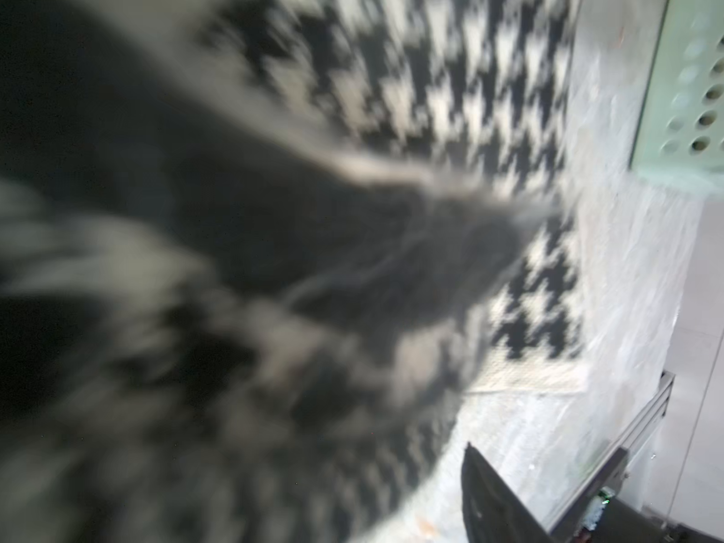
sideways and vertical correction to aim the gripper at the mint-green basket at (709, 144) in inches? A rough figure will do.
right 9 / up 3
camera to the mint-green basket at (709, 144) distance pls
(in inches) A rough figure will do. Number only.
8
